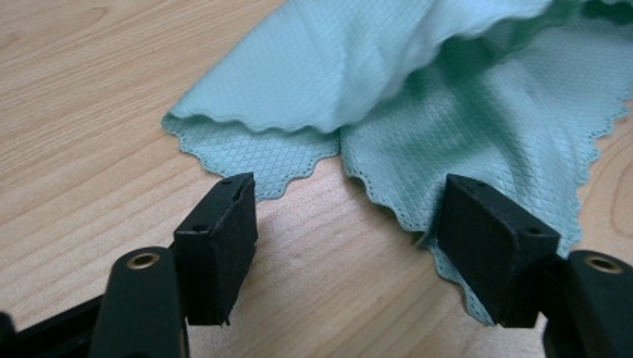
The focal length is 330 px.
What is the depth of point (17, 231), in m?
0.108
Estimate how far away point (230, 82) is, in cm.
12.1
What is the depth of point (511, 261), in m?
0.065
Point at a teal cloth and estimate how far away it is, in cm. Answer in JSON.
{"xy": [474, 88], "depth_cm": 10.8}
